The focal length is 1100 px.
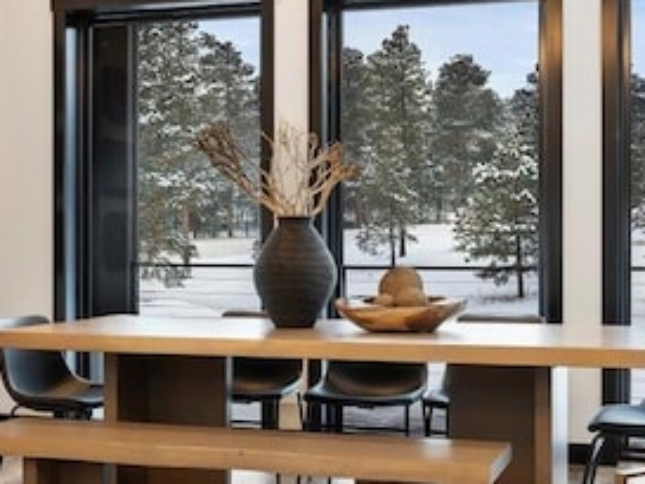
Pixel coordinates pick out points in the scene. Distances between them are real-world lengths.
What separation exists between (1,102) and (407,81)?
7.70 ft

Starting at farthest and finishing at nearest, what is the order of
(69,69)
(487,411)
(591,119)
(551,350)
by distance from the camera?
1. (69,69)
2. (591,119)
3. (487,411)
4. (551,350)

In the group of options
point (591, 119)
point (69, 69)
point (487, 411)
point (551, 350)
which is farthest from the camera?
point (69, 69)

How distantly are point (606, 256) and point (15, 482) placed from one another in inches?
116

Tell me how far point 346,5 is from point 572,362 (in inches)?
121

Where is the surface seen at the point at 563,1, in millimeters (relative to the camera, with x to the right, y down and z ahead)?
(1183, -1182, 5328)

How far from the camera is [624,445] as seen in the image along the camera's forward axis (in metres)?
5.29

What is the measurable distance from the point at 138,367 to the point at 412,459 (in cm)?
134

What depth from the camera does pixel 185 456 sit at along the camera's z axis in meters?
3.43

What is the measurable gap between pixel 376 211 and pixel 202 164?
1.07 metres

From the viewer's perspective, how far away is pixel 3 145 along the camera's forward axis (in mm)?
6294

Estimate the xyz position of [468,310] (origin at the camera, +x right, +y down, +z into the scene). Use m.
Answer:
(0.75, 0.35, 5.57)

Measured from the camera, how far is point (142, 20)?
20.5 ft

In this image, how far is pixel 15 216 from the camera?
20.6ft

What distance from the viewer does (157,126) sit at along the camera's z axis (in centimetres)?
624

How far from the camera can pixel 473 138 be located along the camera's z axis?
5.61 metres

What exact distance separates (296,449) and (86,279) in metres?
3.28

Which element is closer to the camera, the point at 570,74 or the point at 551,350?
the point at 551,350

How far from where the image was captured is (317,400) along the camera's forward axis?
478cm

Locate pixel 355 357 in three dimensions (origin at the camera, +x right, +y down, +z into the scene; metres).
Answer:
(0.10, 0.36, 3.40)

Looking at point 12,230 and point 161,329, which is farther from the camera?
point 12,230

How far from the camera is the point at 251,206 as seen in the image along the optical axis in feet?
19.8
